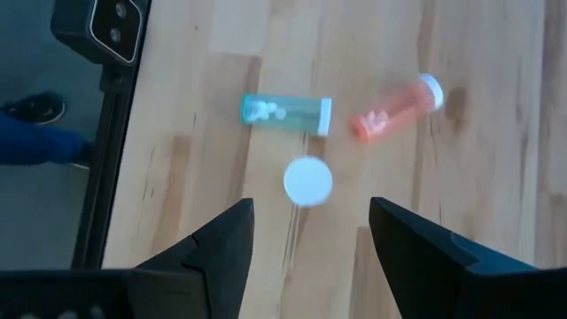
Work out which of pixel 306,149 and pixel 211,225 is closer to the camera.
(a) pixel 306,149
(b) pixel 211,225
Answer: b
Less than 53mm between the lens and pixel 97,299?
(a) Yes
(b) No
Answer: a
Tell me the distance from the viewpoint to pixel 256,29.
(a) 458mm
(b) 225mm
Answer: b
Estimate the distance from the camera to pixel 515,68.
(a) 145mm
(b) 225mm
(c) 349mm
Answer: b
From the viewpoint of this shot, is pixel 476,16 under 160mm away?
(a) Yes
(b) No
Answer: b
the depth at pixel 450,44?
(a) 156mm
(b) 226mm
(c) 108mm
Answer: b
Straight-line distance, pixel 211,225 to pixel 515,68?
(a) 554mm
(b) 125mm
(c) 263mm
Answer: c
